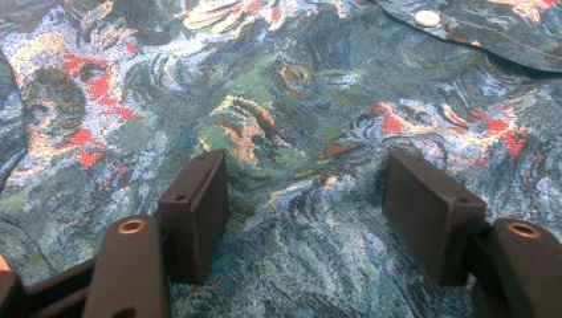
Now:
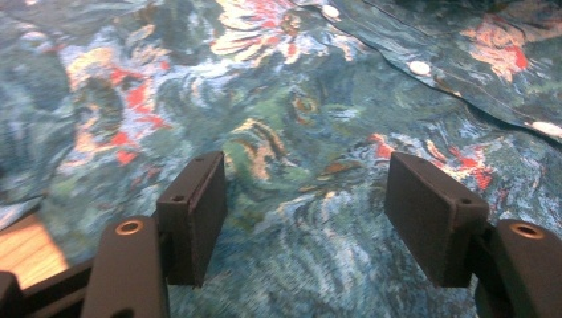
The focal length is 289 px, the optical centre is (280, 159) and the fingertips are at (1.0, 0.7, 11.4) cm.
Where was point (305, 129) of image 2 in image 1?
[298, 100]
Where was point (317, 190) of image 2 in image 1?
[315, 174]
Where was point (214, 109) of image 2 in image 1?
[190, 91]
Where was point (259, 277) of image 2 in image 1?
[253, 282]
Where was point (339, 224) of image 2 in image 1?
[343, 212]
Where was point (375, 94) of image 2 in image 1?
[378, 54]
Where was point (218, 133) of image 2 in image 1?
[195, 117]
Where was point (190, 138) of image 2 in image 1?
[164, 127]
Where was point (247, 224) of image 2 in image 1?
[236, 220]
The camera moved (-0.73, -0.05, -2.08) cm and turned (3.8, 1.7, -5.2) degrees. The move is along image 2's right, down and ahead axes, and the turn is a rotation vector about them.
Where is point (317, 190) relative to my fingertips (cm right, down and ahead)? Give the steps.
Same point in image 1: (315, 174)
Lens distortion: small
Without the rotation = (315, 174) rotated by (-3.8, -1.7, 5.2) degrees = (304, 196)
Parallax in x = 304 − 317 = -13 px
Pixels from centre = 304 − 280 = 24 px
Depth = (focal length × move right − pixels from centre × move ahead) ÷ parallax = (289 × (-0.73) − 24 × (-2.08)) ÷ (-13) = (-210.97 − (-49.92)) ÷ (-13) = -161.05 ÷ (-13) = 12.4 cm
Right of the camera = (x − centre x) × depth ÷ focal length = (317 − 280) × 12.4 ÷ 289 = 1.6 cm
Down from the camera = (y − centre y) × depth ÷ focal length = (190 − 159) × 12.4 ÷ 289 = 1.3 cm
From the fingertips = (right, down, depth) − fingertips = (1.6, 1.3, 12.4) − (1.0, 0.7, 11.4) = (0.6, 0.6, 1.0) cm
Would the fingertips close on that exact spot? maybe
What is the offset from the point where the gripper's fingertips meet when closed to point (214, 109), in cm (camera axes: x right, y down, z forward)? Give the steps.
Same point in image 1: (190, 91)
Lens distortion: small
Without the rotation = (190, 91) rotated by (-3.8, -1.7, 5.2) degrees = (188, 102)
Parallax in x = 188 − 214 = -26 px
Pixels from centre = 188 − 280 = -92 px
Depth = (focal length × move right − pixels from centre × move ahead) ÷ parallax = (289 × (-0.73) − (-92) × (-2.08)) ÷ (-26) = (-210.97 − 191.36) ÷ (-26) = -402.33 ÷ (-26) = 15.5 cm
Right of the camera = (x − centre x) × depth ÷ focal length = (214 − 280) × 15.5 ÷ 289 = -3.5 cm
Down from the camera = (y − centre y) × depth ÷ focal length = (109 − 159) × 15.5 ÷ 289 = -2.7 cm
From the fingertips = (right, down, depth) − fingertips = (-3.5, -2.7, 15.5) − (1.0, 0.7, 11.4) = (-4.5, -3.4, 4.1) cm
Would the fingertips close on that exact spot? no
